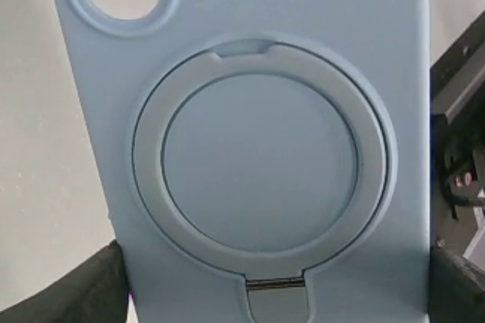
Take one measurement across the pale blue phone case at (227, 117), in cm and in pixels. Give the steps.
True size ≈ 7.2 cm
Endpoints: (88, 119), (427, 116)
Size in pixels = √((427 − 88)² + (119 − 116)²) = 339 px
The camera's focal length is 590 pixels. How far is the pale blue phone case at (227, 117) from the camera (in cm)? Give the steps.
Distance = focal length × true size / size in pixels = 590 × 7.2 / 339 = 12.5 cm
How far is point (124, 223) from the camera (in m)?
0.133
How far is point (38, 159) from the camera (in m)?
0.209
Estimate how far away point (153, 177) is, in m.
0.128
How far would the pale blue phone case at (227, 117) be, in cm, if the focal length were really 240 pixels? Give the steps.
Distance = focal length × true size / size in pixels = 240 × 7.2 / 339 = 5.1 cm
